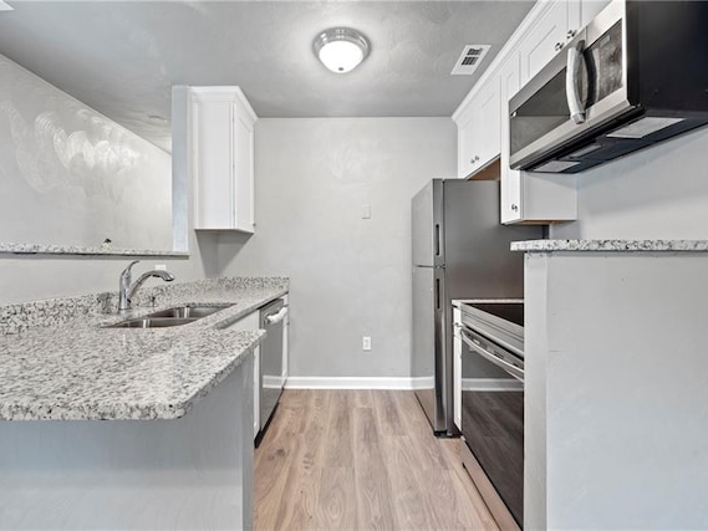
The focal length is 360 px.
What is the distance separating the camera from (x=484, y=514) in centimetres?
159

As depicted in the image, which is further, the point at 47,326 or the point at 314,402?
the point at 314,402

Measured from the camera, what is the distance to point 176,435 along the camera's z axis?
76 cm

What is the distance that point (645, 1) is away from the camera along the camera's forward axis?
1.06 meters

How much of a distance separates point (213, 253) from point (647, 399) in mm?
2879

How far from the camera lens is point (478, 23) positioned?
1.89 meters

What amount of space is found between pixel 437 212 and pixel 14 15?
2494 millimetres

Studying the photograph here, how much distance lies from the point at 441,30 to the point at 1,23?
233cm

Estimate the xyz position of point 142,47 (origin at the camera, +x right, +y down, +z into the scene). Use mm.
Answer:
(-1239, -1272, 2053)

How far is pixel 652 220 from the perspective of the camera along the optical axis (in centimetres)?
150

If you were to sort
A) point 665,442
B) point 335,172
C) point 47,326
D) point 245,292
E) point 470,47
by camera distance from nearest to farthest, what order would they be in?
point 665,442
point 47,326
point 470,47
point 245,292
point 335,172

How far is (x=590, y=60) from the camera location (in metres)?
1.21

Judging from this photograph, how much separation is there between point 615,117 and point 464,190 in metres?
1.11

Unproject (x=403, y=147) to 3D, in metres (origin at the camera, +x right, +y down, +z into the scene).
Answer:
(0.42, -1.02, 3.12)

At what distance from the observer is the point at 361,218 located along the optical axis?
123 inches

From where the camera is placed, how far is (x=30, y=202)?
7.67 feet

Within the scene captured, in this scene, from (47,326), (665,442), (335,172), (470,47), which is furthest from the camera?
(335,172)

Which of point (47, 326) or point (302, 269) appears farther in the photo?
point (302, 269)

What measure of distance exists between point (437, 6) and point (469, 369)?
182 centimetres

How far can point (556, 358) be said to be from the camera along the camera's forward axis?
1.06 metres

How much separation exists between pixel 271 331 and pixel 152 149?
287cm

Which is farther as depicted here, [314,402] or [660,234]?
[314,402]

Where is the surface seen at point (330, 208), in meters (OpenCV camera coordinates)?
(-0.21, -0.50, 3.11)
